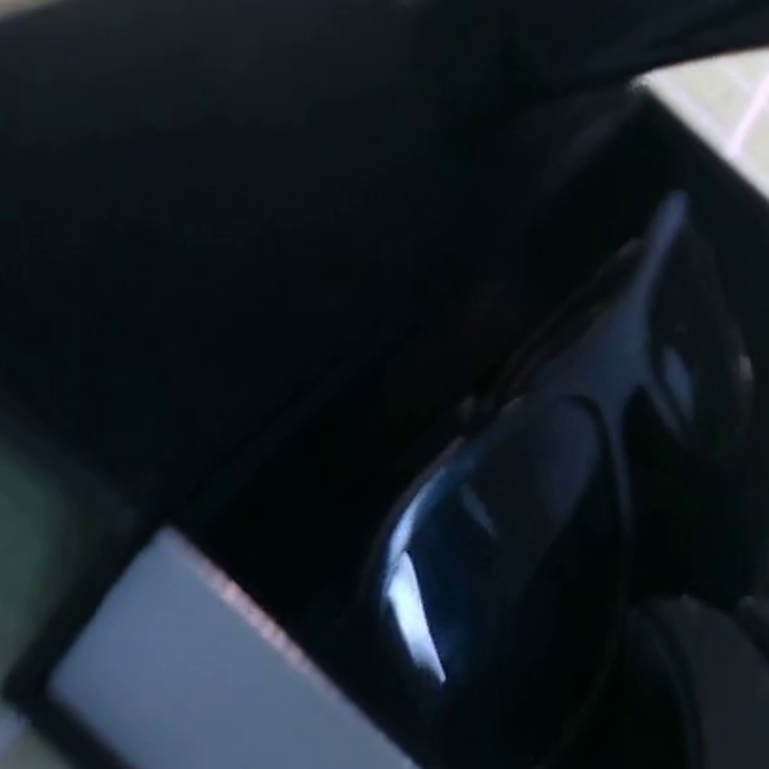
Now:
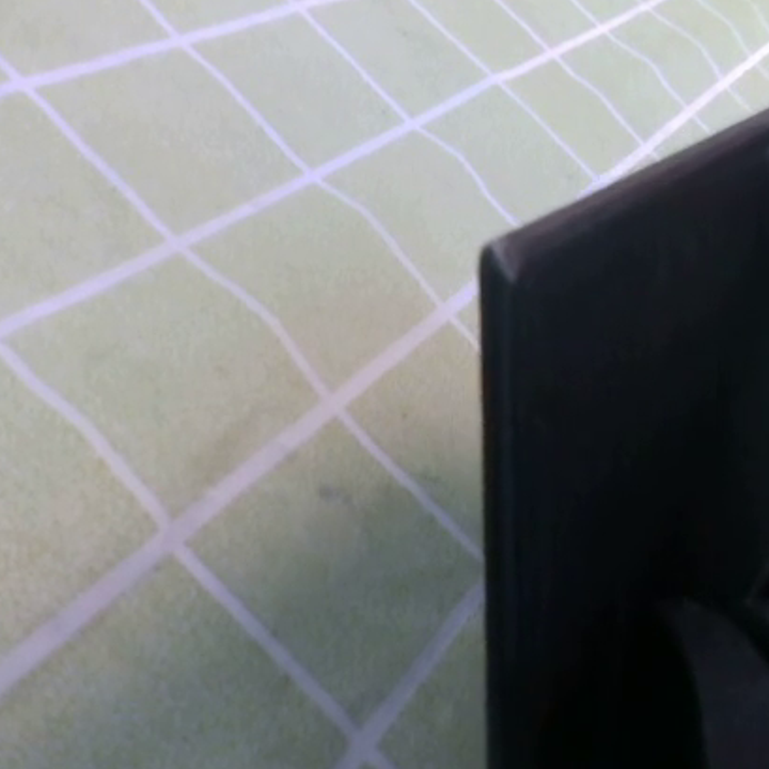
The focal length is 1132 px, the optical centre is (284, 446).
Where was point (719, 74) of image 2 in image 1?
out of view
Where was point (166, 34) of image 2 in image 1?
out of view
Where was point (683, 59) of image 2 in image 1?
out of view
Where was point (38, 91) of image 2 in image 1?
out of view
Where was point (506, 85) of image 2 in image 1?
out of view
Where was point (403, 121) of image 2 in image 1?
out of view
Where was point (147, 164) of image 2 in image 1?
out of view
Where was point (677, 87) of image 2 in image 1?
out of view
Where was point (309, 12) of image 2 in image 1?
out of view
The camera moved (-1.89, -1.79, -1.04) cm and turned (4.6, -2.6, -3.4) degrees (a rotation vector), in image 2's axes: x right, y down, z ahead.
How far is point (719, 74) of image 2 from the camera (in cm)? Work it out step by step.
In image 1: out of view, so can't triangulate
Depth ~ 40.4 cm
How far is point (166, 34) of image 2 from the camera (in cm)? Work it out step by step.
In image 1: out of view, so can't triangulate
Depth ~ 23.4 cm
